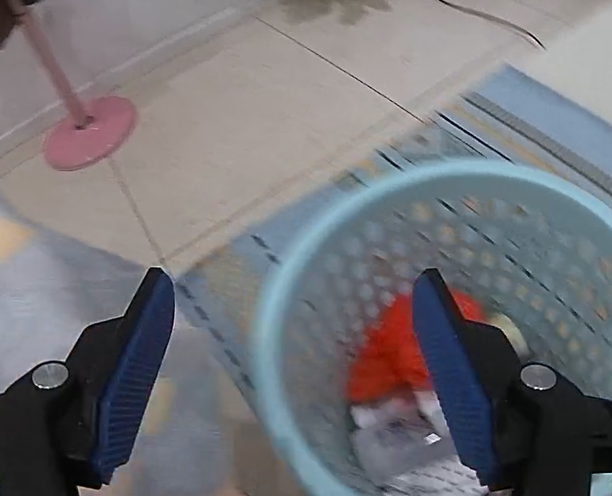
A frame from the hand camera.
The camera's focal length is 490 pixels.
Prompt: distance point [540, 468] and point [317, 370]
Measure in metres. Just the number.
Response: 0.303

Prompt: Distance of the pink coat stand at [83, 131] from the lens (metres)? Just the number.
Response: 1.542

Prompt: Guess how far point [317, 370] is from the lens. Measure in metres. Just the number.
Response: 0.358

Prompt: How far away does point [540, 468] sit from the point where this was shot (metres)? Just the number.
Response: 0.061

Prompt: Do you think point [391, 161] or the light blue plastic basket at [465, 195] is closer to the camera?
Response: light blue plastic basket at [465, 195]

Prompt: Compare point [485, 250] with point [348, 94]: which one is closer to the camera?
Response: point [485, 250]

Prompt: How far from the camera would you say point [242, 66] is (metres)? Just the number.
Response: 1.623

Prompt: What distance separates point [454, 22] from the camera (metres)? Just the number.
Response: 1.562

